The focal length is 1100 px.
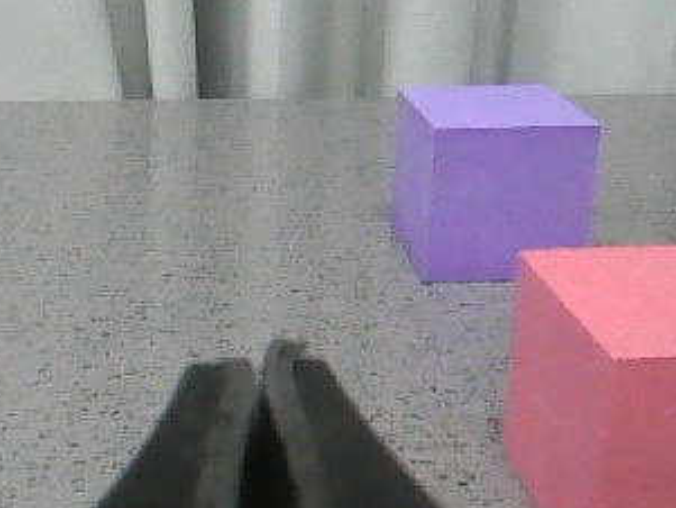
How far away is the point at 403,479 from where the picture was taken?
94 millimetres

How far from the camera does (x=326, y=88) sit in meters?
0.689

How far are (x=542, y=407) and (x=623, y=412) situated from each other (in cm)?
3.8

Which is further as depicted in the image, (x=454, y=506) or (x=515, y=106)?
(x=515, y=106)

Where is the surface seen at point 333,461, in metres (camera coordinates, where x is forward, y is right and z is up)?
(0.096, 0.000, -0.018)

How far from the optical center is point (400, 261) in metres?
0.427

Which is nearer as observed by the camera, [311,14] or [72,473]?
[72,473]

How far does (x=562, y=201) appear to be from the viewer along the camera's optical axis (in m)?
0.405

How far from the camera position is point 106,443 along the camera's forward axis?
0.303 m

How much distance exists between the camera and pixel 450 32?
2.151 feet

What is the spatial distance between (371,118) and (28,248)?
25.0cm

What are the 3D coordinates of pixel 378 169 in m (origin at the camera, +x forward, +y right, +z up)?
(0.531, 0.019, 0.041)

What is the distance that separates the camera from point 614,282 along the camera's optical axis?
10.70 inches

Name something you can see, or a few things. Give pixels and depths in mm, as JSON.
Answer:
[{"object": "purple cube", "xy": [495, 176], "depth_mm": 397}]

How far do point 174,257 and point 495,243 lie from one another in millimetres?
122

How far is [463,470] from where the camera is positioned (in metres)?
0.300

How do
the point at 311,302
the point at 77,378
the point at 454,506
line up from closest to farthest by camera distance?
the point at 454,506
the point at 77,378
the point at 311,302

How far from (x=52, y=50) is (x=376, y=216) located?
10.25 inches
